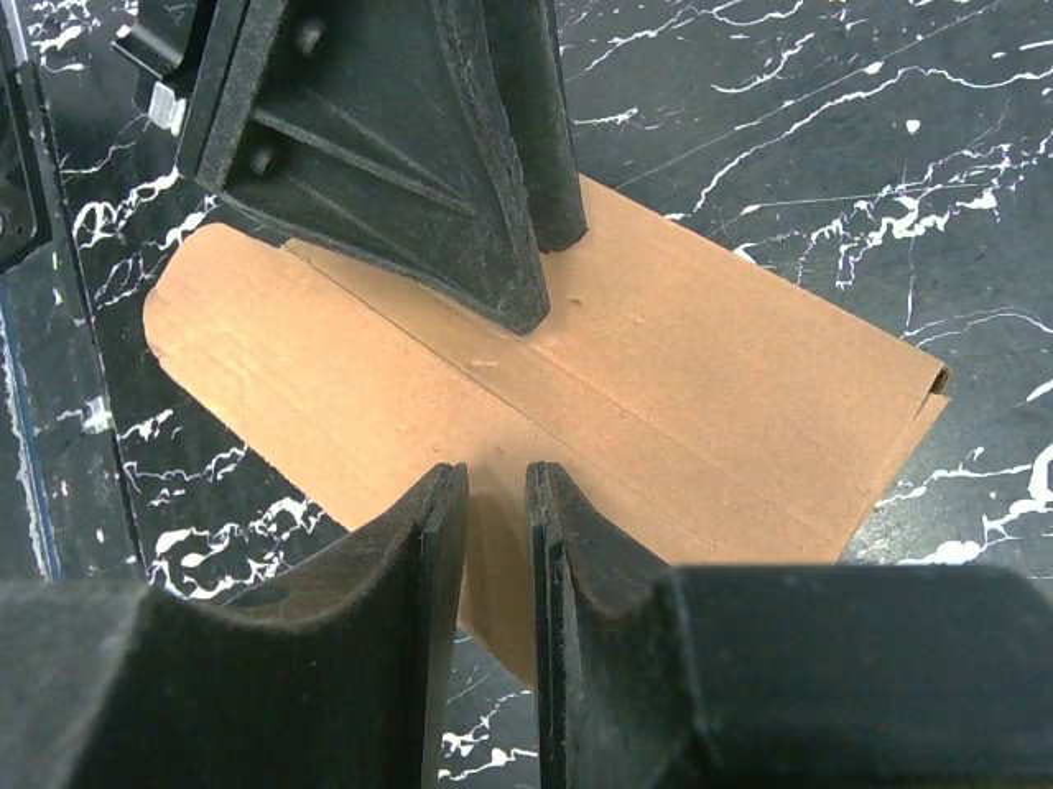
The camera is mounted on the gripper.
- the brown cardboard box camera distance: 16.4 centimeters
